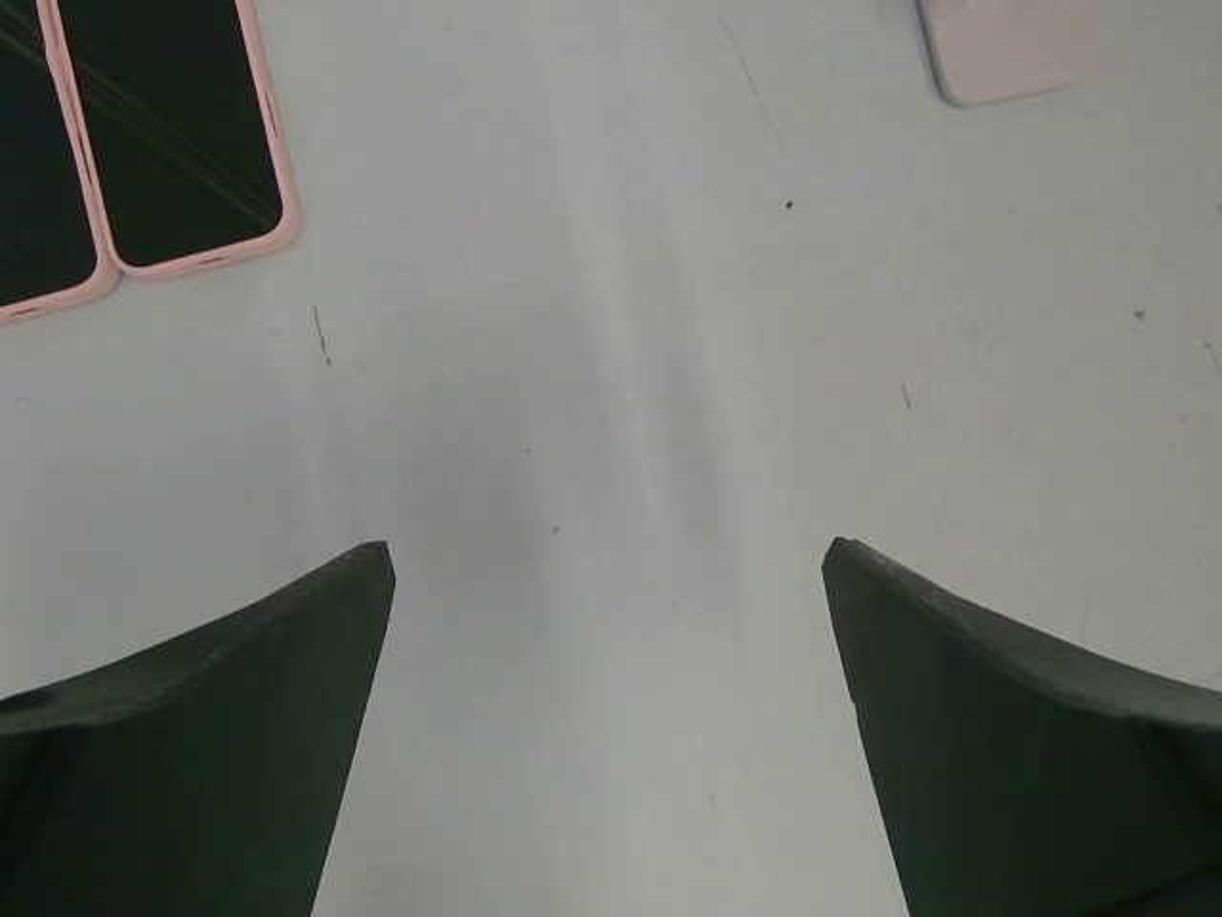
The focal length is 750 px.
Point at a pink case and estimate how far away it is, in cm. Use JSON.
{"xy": [291, 220], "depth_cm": 29.5}
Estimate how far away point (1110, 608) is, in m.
0.30
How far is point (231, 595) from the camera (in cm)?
29.3
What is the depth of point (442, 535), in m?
0.30
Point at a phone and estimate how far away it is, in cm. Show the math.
Pixel: (172, 90)
Endpoints: (85, 144), (271, 101)
Span in the image = √((271 - 85)² + (144 - 101)²) = 191 px
Actual span ≈ 7.5 cm
Distance from the camera = focal length · actual span / span in the image = 750 · 7.5 / 191 = 29.5 cm
